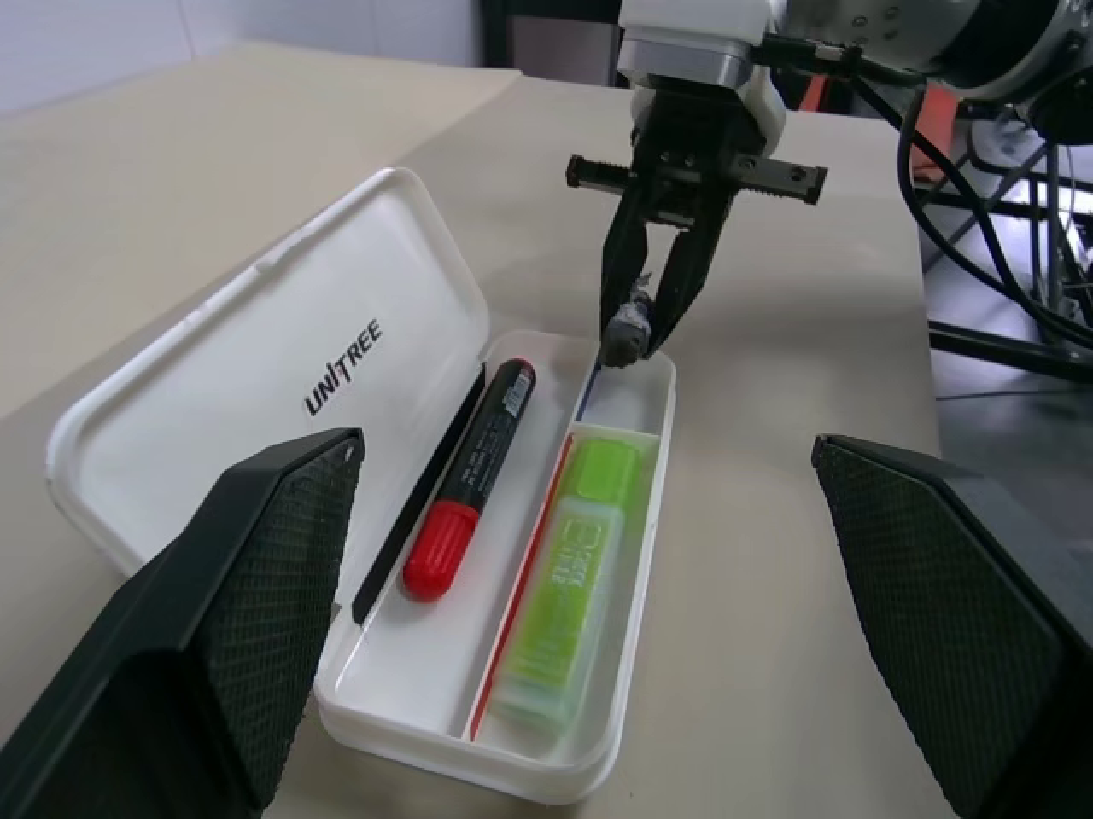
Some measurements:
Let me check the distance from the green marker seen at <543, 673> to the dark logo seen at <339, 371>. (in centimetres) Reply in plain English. Just about 12 centimetres.
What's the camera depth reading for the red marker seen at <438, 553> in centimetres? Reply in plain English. Maybe 24 centimetres.
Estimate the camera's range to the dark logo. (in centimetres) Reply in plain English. That's 23 centimetres.
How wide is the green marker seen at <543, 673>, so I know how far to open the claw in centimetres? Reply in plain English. Looks like 3 centimetres.
